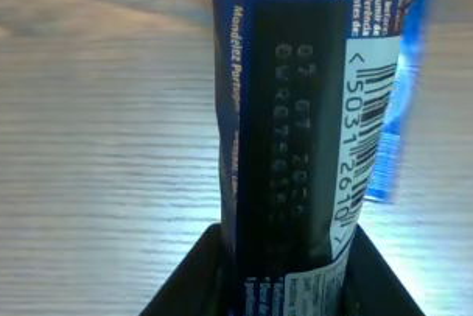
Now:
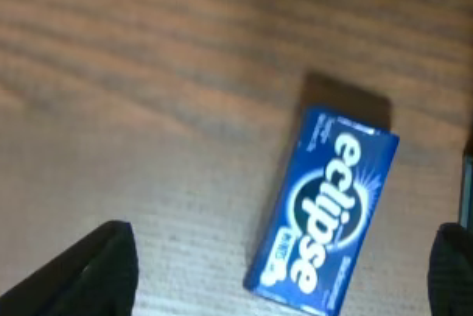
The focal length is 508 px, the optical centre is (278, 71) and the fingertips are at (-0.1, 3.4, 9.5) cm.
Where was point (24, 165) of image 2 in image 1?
[21, 97]
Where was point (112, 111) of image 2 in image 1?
[103, 21]
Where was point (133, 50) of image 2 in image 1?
out of view
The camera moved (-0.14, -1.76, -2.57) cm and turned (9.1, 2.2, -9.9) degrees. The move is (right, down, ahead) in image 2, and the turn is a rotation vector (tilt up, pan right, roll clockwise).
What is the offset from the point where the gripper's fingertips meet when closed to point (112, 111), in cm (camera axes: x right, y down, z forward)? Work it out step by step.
Match in image 1: (103, 21)
Lens distortion: small
Corrected for the turn = (103, 21) rotated by (-9.1, -2.2, 9.9) degrees = (87, 70)
Disparity in y = 70 - 111 = -41 px
Pixels from centre = 70 - 71 = -1 px
Depth = (focal length * move down - pixels from centre * move ahead) / disparity = (508 * (-1.76) - (-1) * (-2.57)) / (-41) = (-894.08 - 2.57) / (-41) = -896.65 / (-41) = 21.9 cm
Right of the camera = (x - centre x) * depth / focal length = (112 - 278) * 21.9 / 508 = -7.2 cm
Down from the camera = (y - centre y) * depth / focal length = (111 - 71) * 21.9 / 508 = 1.7 cm
From the fingertips = (right, down, depth) - fingertips = (-7.2, 1.7, 21.9) - (-0.1, 3.4, 9.5) = (-7.1, -1.7, 12.4) cm
If I closed now, would that point be between the fingertips? no
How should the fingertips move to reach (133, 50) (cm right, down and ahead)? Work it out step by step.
Match in image 1: out of view, so can't triangulate
Estimated depth ~ 22.0 cm
Right of the camera = (x - centre x) * depth / focal length = (133 - 278) * 22.0 / 508 = -6.3 cm
Down from the camera = (y - centre y) * depth / focal length = (50 - 71) * 22.0 / 508 = -0.9 cm
From the fingertips = (right, down, depth) - fingertips = (-6.3, -0.9, 22.0) - (-0.1, 3.4, 9.5) = (-6.2, -4.3, 12.5) cm
If I closed now, would that point be between the fingertips? no
